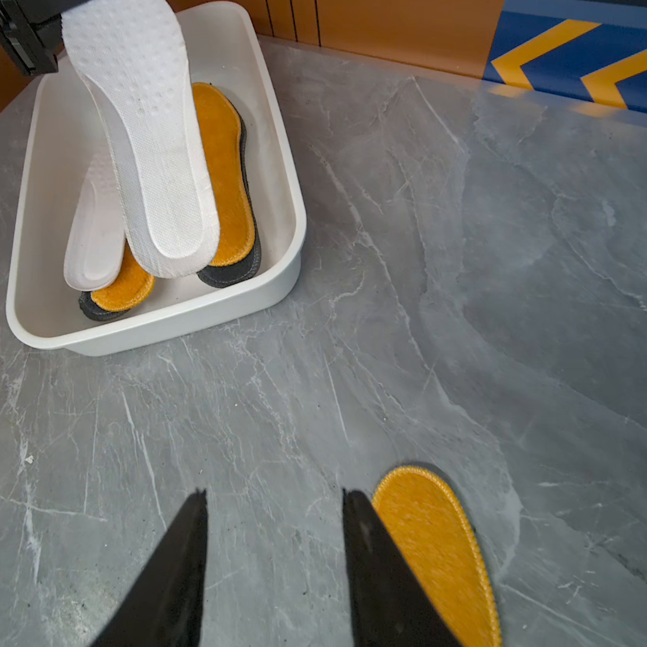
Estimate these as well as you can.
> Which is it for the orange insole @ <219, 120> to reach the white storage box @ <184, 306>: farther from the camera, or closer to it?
closer
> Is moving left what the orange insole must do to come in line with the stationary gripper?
no
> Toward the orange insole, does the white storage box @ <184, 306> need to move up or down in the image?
up
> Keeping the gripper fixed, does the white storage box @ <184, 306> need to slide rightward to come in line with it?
yes
